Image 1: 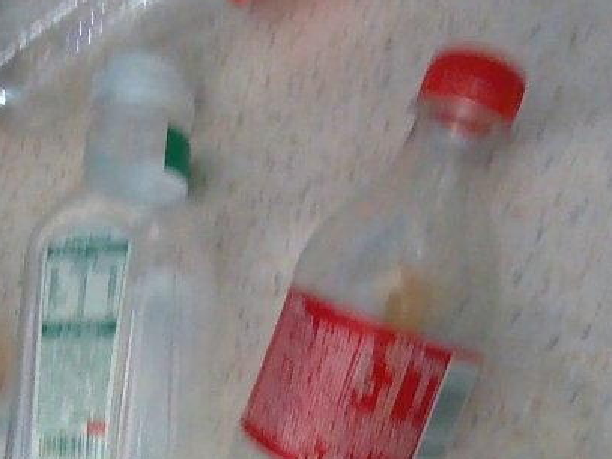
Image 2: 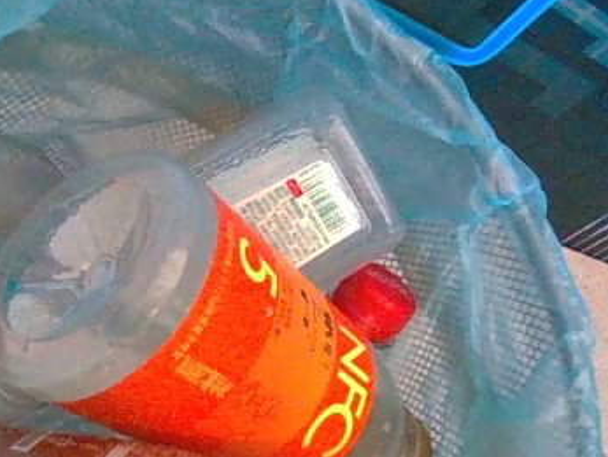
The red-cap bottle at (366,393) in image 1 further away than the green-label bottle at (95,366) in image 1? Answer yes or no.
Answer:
No.
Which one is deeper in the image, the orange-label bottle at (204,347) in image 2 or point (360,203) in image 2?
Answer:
Point (360,203) in image 2.
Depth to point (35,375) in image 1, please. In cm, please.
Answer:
Roughly 17.8 centimetres.
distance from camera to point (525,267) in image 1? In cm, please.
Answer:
Roughly 20.0 centimetres.
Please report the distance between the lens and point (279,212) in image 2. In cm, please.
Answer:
Roughly 21.2 centimetres.
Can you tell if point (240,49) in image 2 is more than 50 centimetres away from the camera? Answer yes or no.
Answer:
No.
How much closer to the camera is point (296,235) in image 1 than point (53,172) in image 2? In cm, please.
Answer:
3.9 centimetres.
